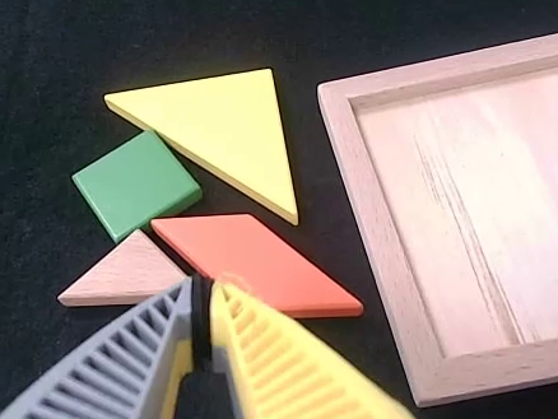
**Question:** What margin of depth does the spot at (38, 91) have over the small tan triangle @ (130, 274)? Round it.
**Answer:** 5 centimeters.

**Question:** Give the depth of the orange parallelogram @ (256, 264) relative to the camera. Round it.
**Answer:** 18 centimeters.

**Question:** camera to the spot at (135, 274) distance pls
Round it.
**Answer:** 18 centimeters.

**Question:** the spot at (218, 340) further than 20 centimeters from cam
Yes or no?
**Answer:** No.

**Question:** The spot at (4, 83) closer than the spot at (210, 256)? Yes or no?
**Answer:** No.

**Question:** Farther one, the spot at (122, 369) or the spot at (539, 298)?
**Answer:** The spot at (539, 298).

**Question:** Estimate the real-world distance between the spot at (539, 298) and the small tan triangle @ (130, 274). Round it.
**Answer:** 12 centimeters.

